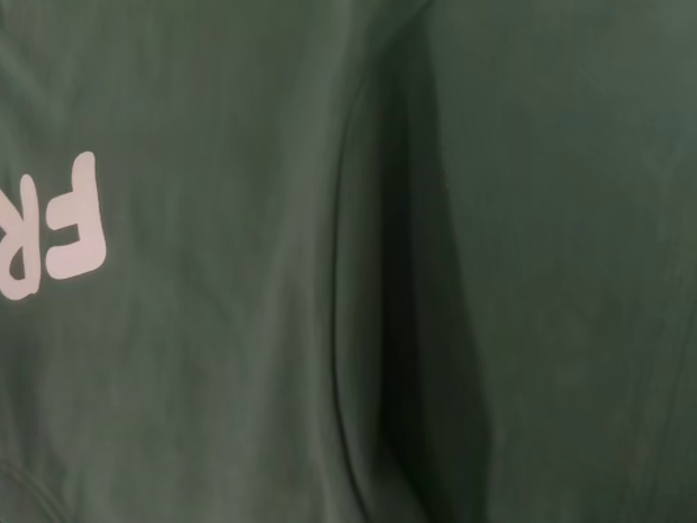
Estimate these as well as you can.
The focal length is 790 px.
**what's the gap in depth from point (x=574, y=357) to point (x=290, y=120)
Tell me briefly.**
Around 5.6 cm, I think.

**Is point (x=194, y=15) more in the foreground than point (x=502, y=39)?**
No

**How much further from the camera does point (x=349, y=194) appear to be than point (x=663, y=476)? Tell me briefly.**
Close to 4.8 cm.

